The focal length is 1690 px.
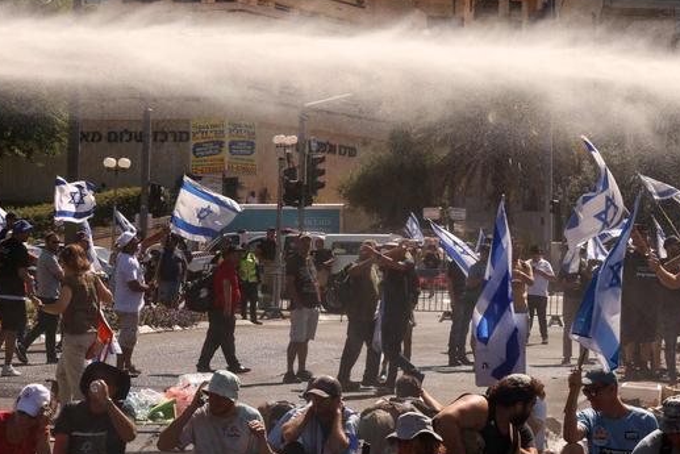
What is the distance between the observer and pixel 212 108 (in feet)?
200

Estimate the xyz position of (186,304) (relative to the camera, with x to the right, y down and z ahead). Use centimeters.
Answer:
(-277, 140, 3087)

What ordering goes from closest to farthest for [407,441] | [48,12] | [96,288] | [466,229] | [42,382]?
[407,441] → [96,288] → [42,382] → [48,12] → [466,229]

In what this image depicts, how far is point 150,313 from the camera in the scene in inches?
1143

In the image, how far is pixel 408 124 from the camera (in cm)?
6062

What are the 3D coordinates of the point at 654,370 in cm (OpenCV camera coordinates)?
(368, 168, 1973)

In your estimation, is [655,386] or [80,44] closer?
[655,386]

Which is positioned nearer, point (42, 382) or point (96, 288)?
point (96, 288)

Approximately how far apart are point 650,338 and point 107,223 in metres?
39.1

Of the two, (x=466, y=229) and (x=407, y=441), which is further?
(x=466, y=229)

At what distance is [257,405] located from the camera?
16175 millimetres

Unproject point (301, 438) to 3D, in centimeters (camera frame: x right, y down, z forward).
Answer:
(-24, 135, 1087)

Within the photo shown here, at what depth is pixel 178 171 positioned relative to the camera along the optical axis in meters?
61.3

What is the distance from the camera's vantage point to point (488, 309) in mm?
12600

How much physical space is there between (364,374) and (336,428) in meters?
8.01

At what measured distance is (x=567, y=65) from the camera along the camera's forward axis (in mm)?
25364

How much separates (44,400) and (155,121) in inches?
2056

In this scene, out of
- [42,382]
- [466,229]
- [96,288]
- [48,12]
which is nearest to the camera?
[96,288]

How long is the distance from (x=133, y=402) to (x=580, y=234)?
675cm

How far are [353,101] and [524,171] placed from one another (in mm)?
11085

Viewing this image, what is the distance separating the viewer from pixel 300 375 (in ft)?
63.5

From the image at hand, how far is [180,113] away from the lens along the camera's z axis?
61.7m

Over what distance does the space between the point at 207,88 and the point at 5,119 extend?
16.0 m
